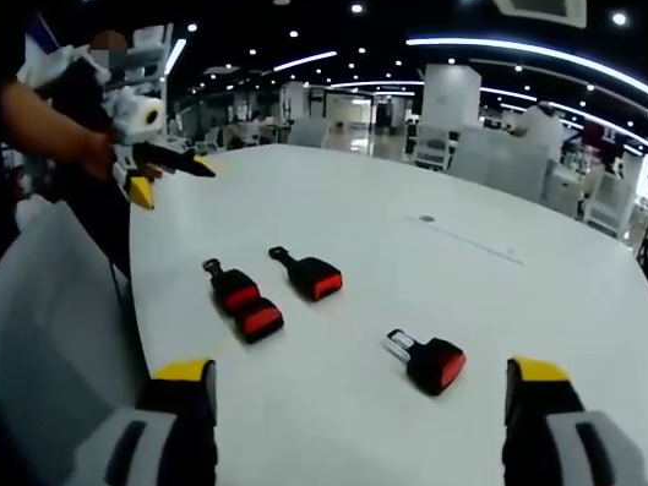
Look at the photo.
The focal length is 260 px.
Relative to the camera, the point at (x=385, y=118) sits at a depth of 564.7 cm.
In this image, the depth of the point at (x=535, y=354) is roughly 21.8 cm.
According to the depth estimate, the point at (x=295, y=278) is 34.6 cm from the camera.
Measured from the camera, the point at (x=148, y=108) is 26.5 cm away.
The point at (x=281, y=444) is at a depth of 16.5 cm.
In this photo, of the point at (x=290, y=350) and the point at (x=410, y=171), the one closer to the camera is the point at (x=290, y=350).
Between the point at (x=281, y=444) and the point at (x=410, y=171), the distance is 108.7 cm.
